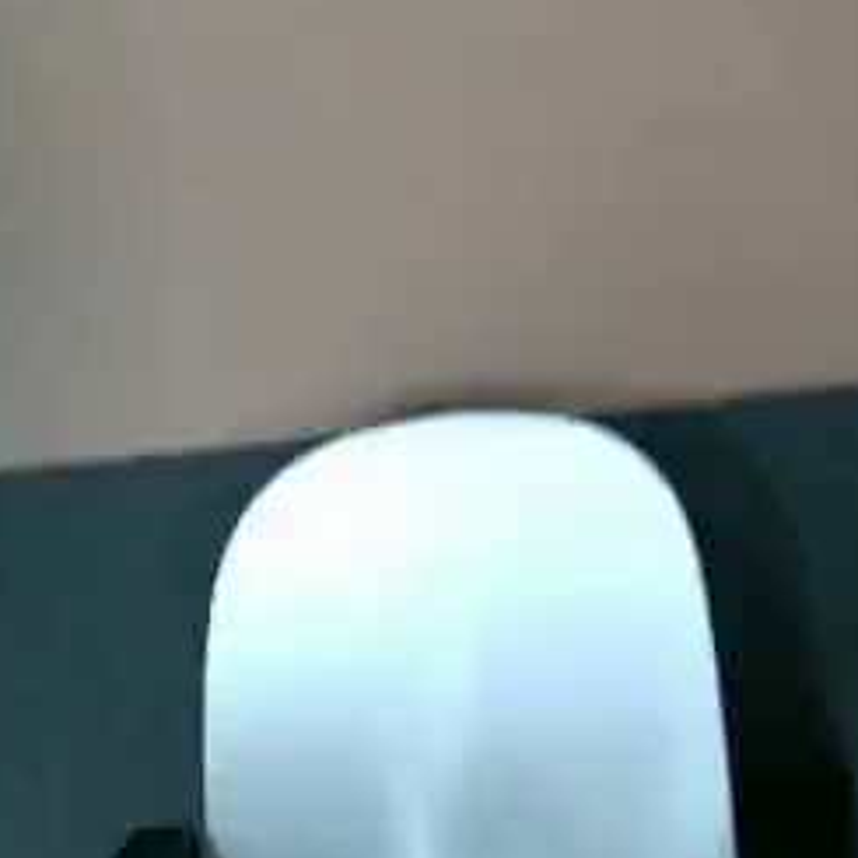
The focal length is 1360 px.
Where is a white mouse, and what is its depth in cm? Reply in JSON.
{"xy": [474, 761], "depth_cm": 14.3}
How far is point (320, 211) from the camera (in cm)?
16.9
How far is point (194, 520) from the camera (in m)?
0.17
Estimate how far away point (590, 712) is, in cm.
14.3
